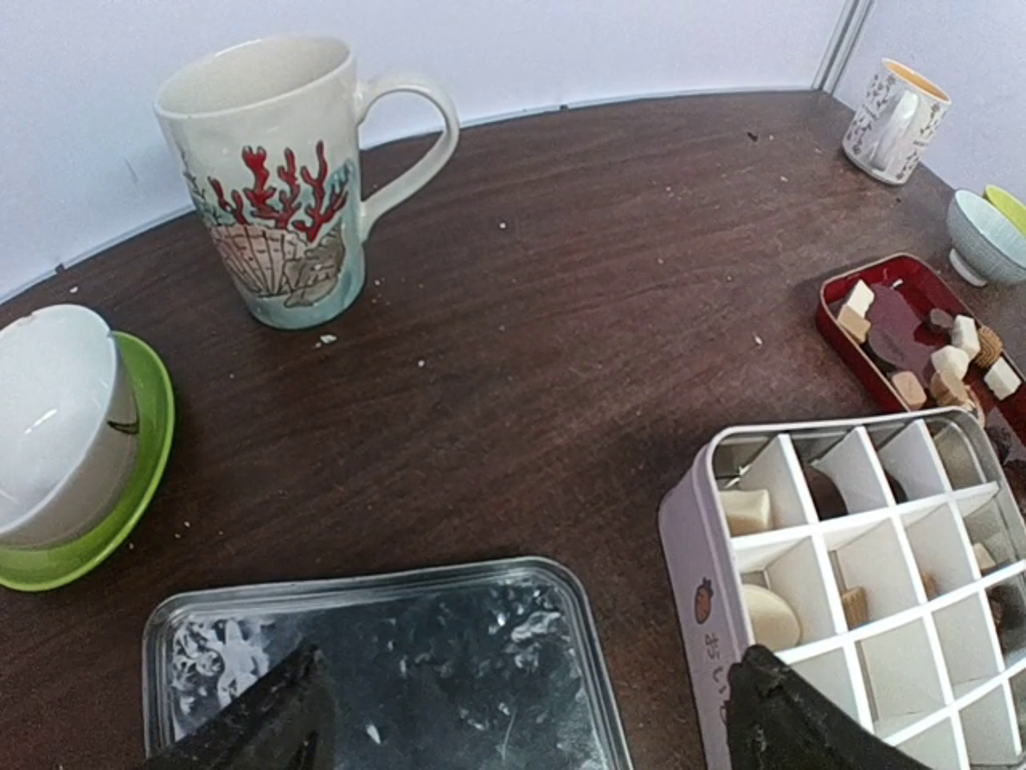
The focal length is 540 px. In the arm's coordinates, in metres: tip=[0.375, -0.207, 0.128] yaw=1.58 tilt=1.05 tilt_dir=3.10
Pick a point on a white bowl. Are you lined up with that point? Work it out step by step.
White bowl: at (69, 421)
Spot straight below the gripper: (505, 709)
Gap right in the image ≈ -0.230 m
Gap up in the image ≈ 0.098 m
Image right, in the arm's axes = (cos(yaw), sin(yaw)) = (cos(1.58), sin(1.58)) = (-0.009, 1.000)
Image up, in the arm's axes = (-sin(yaw), cos(yaw)) = (-1.000, -0.009)
Move = gap right × image right + gap up × image up = -0.230 × (-0.009, 1.000) + 0.098 × (-1.000, -0.009) = (-0.096, -0.231) m
Target = tip + move = (0.375, -0.207) + (-0.096, -0.231) = (0.279, -0.438) m
Distance to move = √((-0.096)² + (-0.231)²) = 0.250 m
Lined up (within 0.02 m)? 0.250 ≥ 0.02, so no
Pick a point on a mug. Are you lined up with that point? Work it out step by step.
Mug: at (262, 119)
Spot straight below the gripper: (505, 709)
Gap right in the image ≈ -0.105 m
Gap up in the image ≈ 0.172 m
Image right, in the arm's axes = (cos(yaw), sin(yaw)) = (cos(1.58), sin(1.58)) = (-0.009, 1.000)
Image up, in the arm's axes = (-sin(yaw), cos(yaw)) = (-1.000, -0.009)
Move = gap right × image right + gap up × image up = -0.105 × (-0.009, 1.000) + 0.172 × (-1.000, -0.009) = (-0.171, -0.107) m
Target = tip + move = (0.375, -0.207) + (-0.171, -0.107) = (0.204, -0.314) m
Distance to move = √((-0.171)² + (-0.107)²) = 0.202 m
Lined up (within 0.02 m)? 0.202 ≥ 0.02, so no
